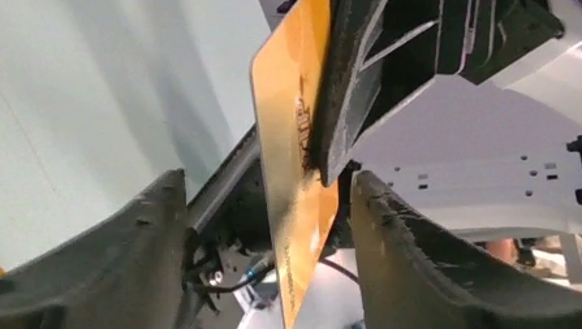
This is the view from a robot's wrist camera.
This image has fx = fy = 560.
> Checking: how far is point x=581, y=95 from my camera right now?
Roughly 34.9 cm from the viewpoint.
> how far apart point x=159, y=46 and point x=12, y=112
The distance is about 18.9 cm.
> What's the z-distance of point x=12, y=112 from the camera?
Somewhere near 39.1 cm.
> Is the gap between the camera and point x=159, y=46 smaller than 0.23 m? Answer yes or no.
no
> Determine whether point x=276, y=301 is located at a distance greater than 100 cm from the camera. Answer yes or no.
no
